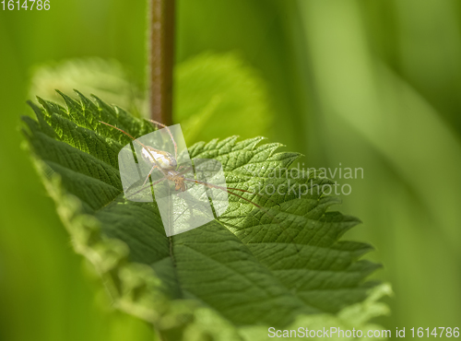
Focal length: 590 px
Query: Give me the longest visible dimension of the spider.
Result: 25 millimeters.
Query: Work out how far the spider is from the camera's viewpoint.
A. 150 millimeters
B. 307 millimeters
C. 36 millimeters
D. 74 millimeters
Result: D. 74 millimeters
